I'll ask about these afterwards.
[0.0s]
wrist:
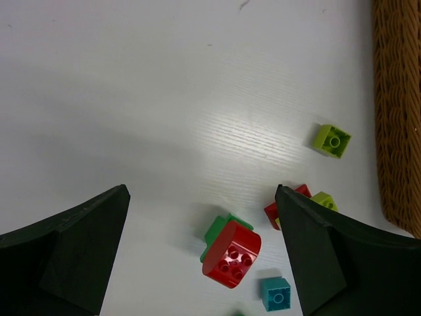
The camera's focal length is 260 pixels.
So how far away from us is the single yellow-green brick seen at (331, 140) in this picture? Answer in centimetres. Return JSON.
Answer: {"estimate_cm": 30.6}
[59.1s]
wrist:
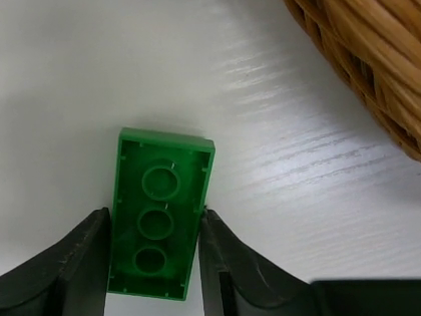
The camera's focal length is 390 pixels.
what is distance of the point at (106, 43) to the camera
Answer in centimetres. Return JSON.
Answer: {"estimate_cm": 12.6}
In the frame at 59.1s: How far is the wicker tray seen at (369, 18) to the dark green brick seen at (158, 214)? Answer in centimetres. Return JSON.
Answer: {"estimate_cm": 9.3}
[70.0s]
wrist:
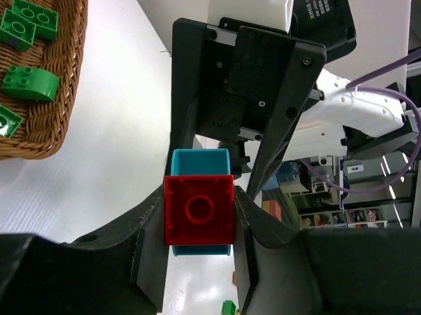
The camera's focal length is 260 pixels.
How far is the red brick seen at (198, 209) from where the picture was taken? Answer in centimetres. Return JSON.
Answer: {"estimate_cm": 11.9}
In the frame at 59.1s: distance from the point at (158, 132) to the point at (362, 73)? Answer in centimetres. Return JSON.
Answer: {"estimate_cm": 6.6}
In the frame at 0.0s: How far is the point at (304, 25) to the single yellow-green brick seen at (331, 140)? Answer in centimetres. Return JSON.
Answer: {"estimate_cm": 14.2}
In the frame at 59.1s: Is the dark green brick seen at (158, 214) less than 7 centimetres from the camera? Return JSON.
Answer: {"estimate": false}
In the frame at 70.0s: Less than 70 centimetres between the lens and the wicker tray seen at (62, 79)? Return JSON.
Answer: {"estimate": true}
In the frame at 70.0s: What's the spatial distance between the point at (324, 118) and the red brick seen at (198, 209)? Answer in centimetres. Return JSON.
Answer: {"estimate_cm": 31.5}
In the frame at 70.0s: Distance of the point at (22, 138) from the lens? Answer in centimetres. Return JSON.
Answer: {"estimate_cm": 29.5}
